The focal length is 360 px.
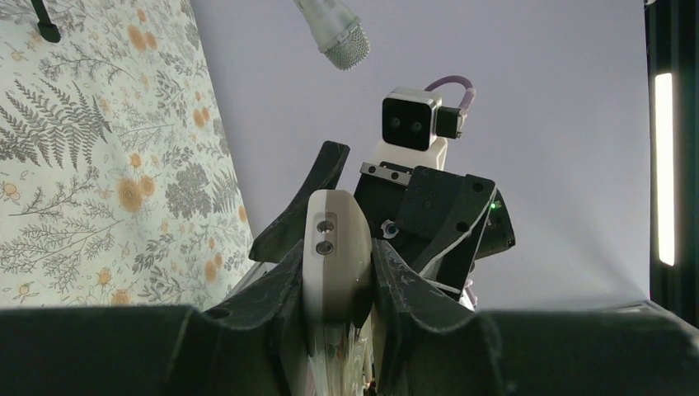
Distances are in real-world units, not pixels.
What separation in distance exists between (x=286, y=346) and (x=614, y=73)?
95.5cm

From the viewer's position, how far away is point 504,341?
0.033m

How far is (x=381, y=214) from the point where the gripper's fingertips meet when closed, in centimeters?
13.7

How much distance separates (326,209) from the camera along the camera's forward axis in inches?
4.56

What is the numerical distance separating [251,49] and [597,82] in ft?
2.537

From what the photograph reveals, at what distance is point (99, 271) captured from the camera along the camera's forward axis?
40.3 cm

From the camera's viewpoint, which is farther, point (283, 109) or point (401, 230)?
point (283, 109)

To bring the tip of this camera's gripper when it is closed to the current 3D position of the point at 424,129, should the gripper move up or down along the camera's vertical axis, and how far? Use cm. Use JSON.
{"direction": "up", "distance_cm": 7.5}

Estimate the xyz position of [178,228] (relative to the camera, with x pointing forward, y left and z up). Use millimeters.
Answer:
(572, 280, -43)

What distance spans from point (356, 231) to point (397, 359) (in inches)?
1.91

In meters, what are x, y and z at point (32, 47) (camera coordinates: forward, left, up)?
(0.375, 0.340, 0.165)

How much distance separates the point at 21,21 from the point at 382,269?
0.487m

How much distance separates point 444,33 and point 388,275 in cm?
80.0

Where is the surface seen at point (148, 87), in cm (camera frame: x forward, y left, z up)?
(56.4, 32.5, 18.4)

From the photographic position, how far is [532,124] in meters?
0.797

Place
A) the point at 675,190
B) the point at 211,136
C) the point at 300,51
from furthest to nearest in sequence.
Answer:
the point at 675,190 → the point at 300,51 → the point at 211,136

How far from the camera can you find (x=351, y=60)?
34.6 cm

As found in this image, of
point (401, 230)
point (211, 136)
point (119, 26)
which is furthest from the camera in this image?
point (211, 136)

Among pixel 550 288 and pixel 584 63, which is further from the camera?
pixel 550 288

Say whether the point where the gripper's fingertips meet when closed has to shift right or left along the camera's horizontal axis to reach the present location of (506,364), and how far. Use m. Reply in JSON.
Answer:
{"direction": "right", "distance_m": 0.016}

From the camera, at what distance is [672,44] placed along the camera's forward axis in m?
1.954

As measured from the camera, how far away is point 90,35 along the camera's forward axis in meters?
0.459

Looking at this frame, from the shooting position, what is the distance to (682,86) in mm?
1926

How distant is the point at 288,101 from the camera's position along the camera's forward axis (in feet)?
2.720

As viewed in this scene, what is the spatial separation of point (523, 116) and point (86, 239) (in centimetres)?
82.9

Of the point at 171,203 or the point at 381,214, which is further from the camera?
the point at 171,203

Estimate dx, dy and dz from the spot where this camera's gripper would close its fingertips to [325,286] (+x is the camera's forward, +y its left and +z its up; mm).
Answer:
(-49, 5, -5)
